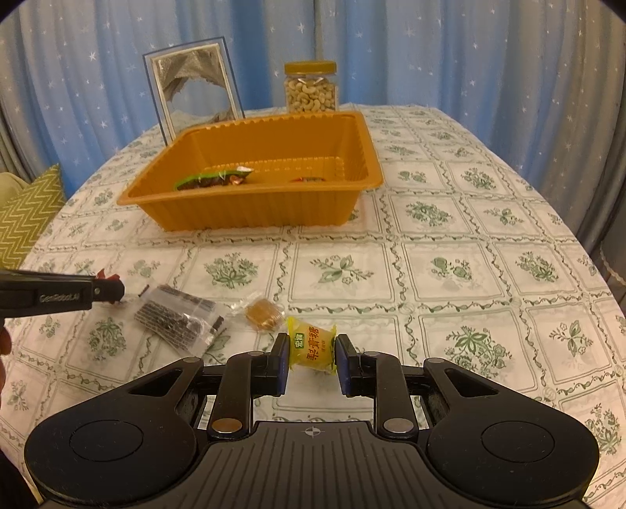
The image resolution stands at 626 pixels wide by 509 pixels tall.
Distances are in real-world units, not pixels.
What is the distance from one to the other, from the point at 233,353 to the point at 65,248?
338 mm

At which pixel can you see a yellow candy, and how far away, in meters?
(313, 346), 0.136 meters

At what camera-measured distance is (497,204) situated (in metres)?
0.31

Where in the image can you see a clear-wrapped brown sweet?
(264, 313)

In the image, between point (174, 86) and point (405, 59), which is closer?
point (174, 86)

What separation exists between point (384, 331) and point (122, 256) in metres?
0.29

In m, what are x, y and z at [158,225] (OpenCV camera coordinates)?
(-0.190, -0.056, 0.324)

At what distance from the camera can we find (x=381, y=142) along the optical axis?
448 mm

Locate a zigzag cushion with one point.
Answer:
[23, 215]

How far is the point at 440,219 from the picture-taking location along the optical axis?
0.29 metres

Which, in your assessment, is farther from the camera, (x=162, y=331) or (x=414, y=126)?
(x=414, y=126)

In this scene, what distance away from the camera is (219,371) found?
3.43 inches

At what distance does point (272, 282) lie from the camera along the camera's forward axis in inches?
9.55

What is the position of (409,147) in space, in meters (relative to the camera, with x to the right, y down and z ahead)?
(0.158, -0.201, 0.430)

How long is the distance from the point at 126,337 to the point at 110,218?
0.779 ft

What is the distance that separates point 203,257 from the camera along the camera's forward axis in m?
0.27

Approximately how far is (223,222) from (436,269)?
0.21 meters

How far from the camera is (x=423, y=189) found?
13.24 inches

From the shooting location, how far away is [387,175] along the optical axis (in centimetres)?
36.5

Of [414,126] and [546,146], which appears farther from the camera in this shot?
[546,146]
